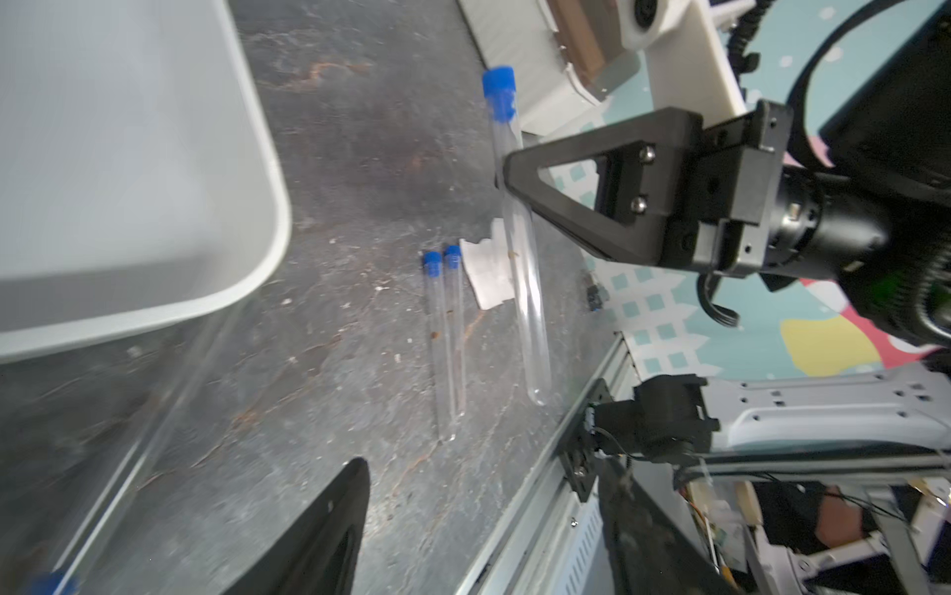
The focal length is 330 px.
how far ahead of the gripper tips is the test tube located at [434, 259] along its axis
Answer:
~0.226 m
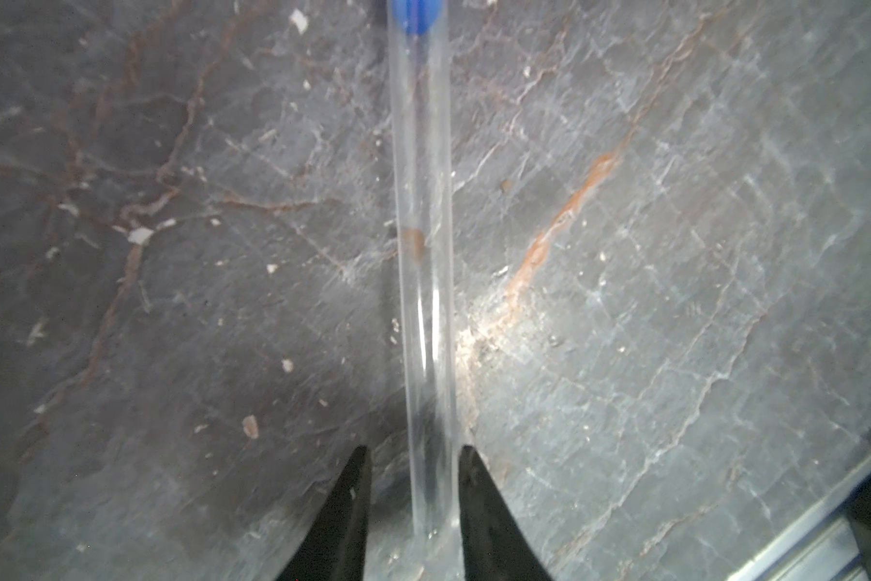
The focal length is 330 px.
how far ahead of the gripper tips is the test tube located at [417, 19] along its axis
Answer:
~0.045 m
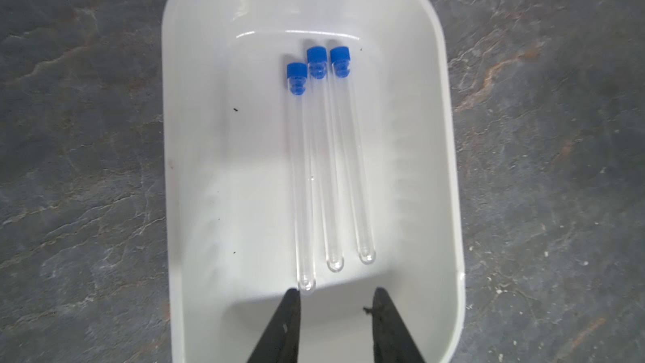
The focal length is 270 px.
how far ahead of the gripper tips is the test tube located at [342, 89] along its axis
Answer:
~0.154 m
